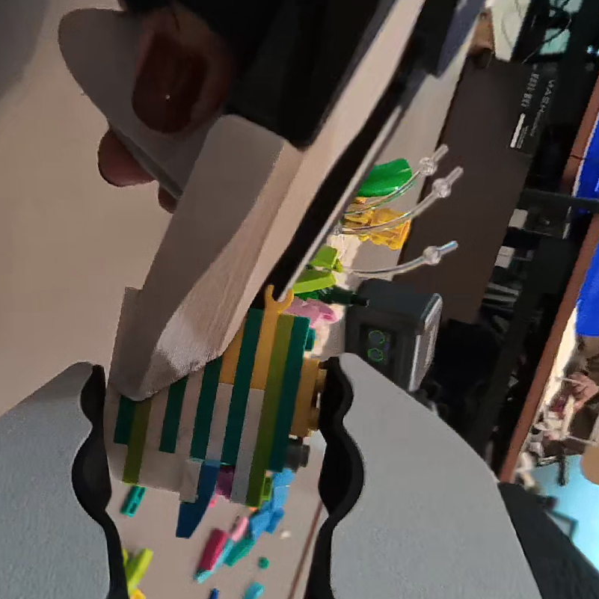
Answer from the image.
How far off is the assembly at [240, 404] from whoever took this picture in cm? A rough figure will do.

Maybe 12 centimeters.

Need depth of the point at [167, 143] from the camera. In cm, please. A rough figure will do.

About 11 centimeters.

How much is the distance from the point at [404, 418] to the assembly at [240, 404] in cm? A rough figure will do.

Close to 3 centimeters.

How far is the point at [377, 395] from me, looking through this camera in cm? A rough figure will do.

Maybe 11 centimeters.

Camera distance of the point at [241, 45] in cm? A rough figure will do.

It's about 10 centimeters away.

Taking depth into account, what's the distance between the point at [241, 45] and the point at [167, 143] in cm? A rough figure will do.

My estimate is 2 centimeters.

